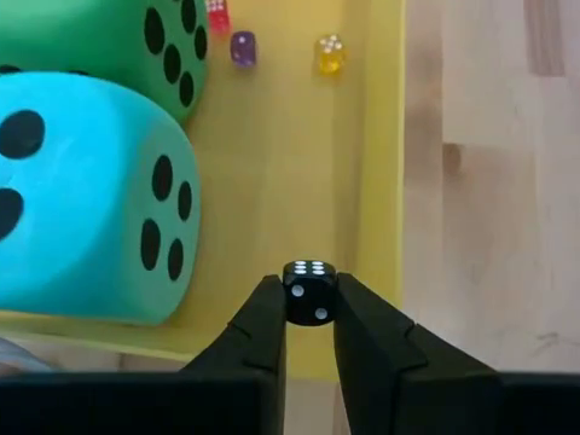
Q: If motion from the green die at pixel (131,42)'s position to the small black die at pixel (308,273)'s position continued one more equal step, would it end up to the right or left of the small black die at pixel (308,273)?
A: Right
Q: If I put my fingers on the right side of the small black die at pixel (308,273), from the camera's view, are they between the small black die at pixel (308,273) and the green die at pixel (131,42)?
A: No
Q: When a scanner sweeps this picture from top to bottom, does it reach the green die at pixel (131,42) earlier than the small black die at pixel (308,273)?
A: Yes
